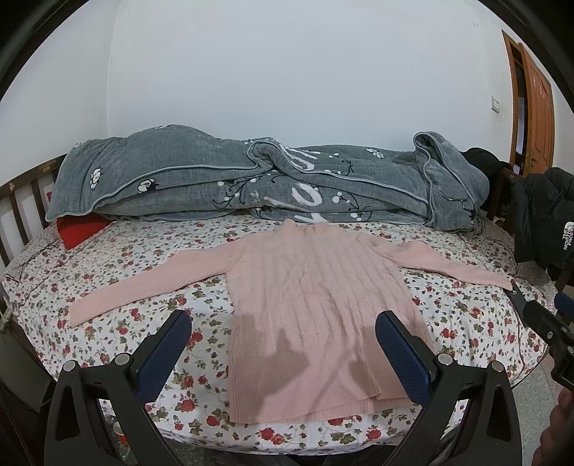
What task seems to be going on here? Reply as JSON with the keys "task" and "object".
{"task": "spreading out or folding a garment", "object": "long-sleeved top"}
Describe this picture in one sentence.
A pink long-sleeved garment lies spread out on a bed with a floral sheet, with a bunched-up grey blanket behind it and dark gripper jaws in the foreground.
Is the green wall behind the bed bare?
It's bare, but white, not green.
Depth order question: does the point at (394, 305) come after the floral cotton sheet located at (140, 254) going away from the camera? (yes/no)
no
